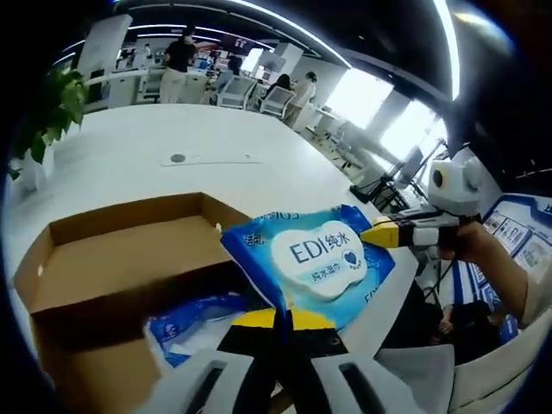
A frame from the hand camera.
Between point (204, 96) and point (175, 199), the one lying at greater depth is point (204, 96).
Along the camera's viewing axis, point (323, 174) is 27 in out.
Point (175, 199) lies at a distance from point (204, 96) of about 109 in.
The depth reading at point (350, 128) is 111 in.
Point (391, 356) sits 9 in from the camera.
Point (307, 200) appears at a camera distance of 19 in.
